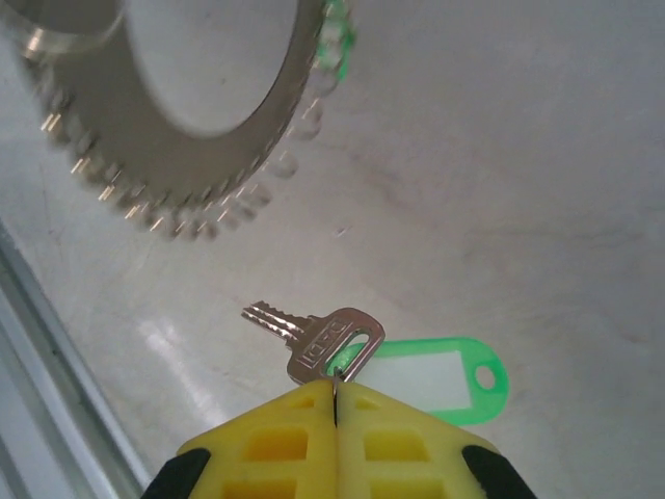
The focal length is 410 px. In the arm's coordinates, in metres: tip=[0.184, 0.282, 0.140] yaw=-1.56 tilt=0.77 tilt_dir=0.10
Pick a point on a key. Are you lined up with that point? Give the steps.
Key: pixel (317, 338)
Where the gripper would land if lowered vertically: (356, 390)
Gap right in the picture ≈ -0.005 m
Gap up in the picture ≈ 0.016 m
Picture right, in the arm's axes = (cos(yaw), sin(yaw)) = (cos(-1.56), sin(-1.56)) = (0.011, -1.000)
Picture up, in the arm's axes = (-sin(yaw), cos(yaw)) = (1.000, 0.011)
Move = gap right * picture right + gap up * picture up = -0.005 * (0.011, -1.000) + 0.016 * (1.000, 0.011) = (0.016, 0.005) m
New position = tip + move = (0.184, 0.282) + (0.016, 0.005) = (0.200, 0.287) m
Length of the move = sqrt(0.016^2 + 0.005^2) = 0.017 m
Lined up (within 0.02 m)? 0.017 < 0.02, so yes
